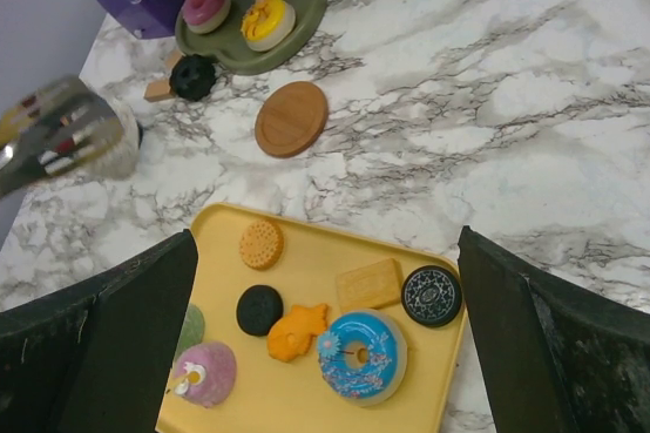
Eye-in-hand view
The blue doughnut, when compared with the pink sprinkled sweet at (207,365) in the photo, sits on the right.
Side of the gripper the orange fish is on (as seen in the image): left
